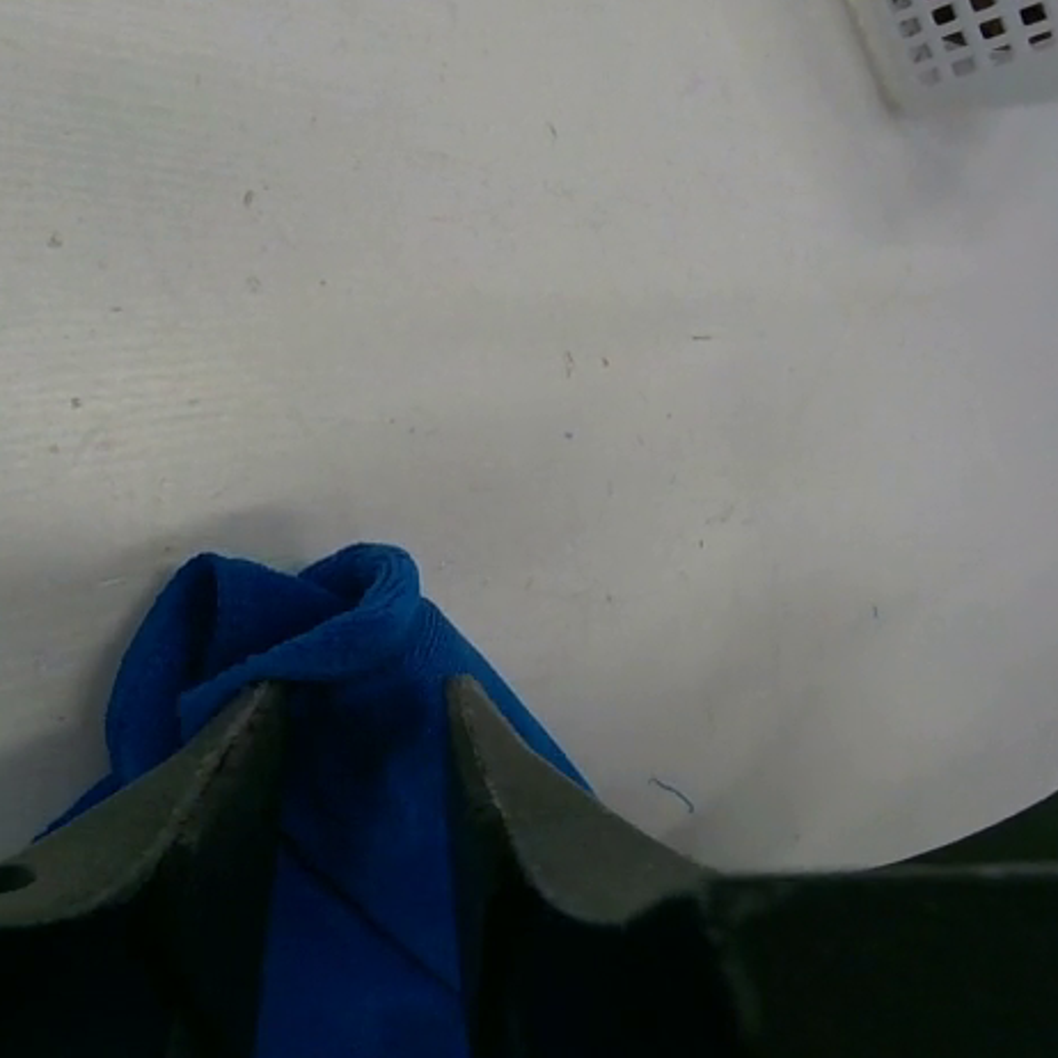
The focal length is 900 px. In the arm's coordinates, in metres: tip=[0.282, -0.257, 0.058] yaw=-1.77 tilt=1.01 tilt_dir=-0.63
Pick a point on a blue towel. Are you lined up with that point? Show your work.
Blue towel: at (362, 1001)
Going straight down, the gripper lands at: (326, 680)
Offset right in the image: about 0.019 m
Offset up in the image: about -0.069 m
Image right, in the arm's axes = (cos(yaw), sin(yaw)) = (cos(-1.77), sin(-1.77)) = (-0.198, -0.980)
Image up, in the arm's axes = (-sin(yaw), cos(yaw)) = (0.980, -0.198)
Move = offset right * image right + offset up * image up = 0.019 * (-0.198, -0.980) + (-0.069) * (0.980, -0.198) = (-0.071, -0.005) m
Target = tip + move = (0.282, -0.257) + (-0.071, -0.005) = (0.211, -0.262) m
Length of the move = sqrt((-0.071)^2 + (-0.005)^2) = 0.071 m
Lined up (within 0.02 m)? 0.071 >= 0.02, so no
